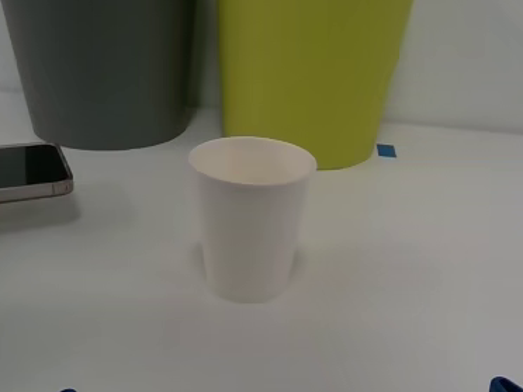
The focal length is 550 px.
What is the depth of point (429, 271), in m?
0.381
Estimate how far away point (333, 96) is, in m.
0.487
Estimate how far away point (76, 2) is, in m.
0.452
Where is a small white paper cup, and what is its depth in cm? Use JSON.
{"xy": [249, 218], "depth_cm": 29.1}
